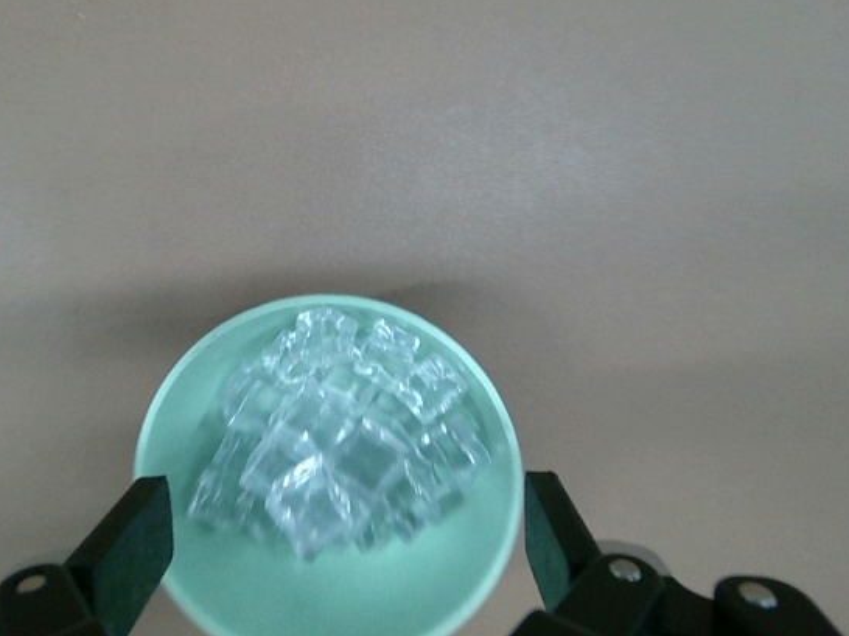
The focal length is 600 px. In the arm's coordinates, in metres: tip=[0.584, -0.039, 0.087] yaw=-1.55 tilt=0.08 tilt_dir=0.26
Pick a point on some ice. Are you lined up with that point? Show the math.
Ice: pixel (338, 436)
Where the gripper would land: (360, 417)
Error right in the image ~ -0.009 m
Error up in the image ~ -0.008 m
Image right, in the arm's axes = (cos(yaw), sin(yaw)) = (cos(-1.55), sin(-1.55)) = (0.021, -1.000)
Image up, in the arm's axes = (-sin(yaw), cos(yaw)) = (1.000, 0.021)
Move = error right * image right + error up * image up = -0.009 * (0.021, -1.000) + (-0.008) * (1.000, 0.021) = (-0.008, 0.009) m
Target = tip + move = (0.584, -0.039) + (-0.008, 0.009) = (0.576, -0.030) m
Length of the move = sqrt((-0.008)**2 + 0.009**2) = 0.012 m
Lined up (within 0.02 m)? 0.012 < 0.02, so yes
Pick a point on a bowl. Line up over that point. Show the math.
Bowl: pixel (198, 582)
Where the gripper would land: (360, 417)
Error right in the image ~ -0.059 m
Error up in the image ~ -0.056 m
Image right, in the arm's axes = (cos(yaw), sin(yaw)) = (cos(-1.55), sin(-1.55)) = (0.021, -1.000)
Image up, in the arm's axes = (-sin(yaw), cos(yaw)) = (1.000, 0.021)
Move = error right * image right + error up * image up = -0.059 * (0.021, -1.000) + (-0.056) * (1.000, 0.021) = (-0.057, 0.058) m
Target = tip + move = (0.584, -0.039) + (-0.057, 0.058) = (0.527, 0.019) m
Length of the move = sqrt((-0.057)**2 + 0.058**2) = 0.081 m
Lined up to begin with (within 0.02 m)? 0.081 >= 0.02, so no
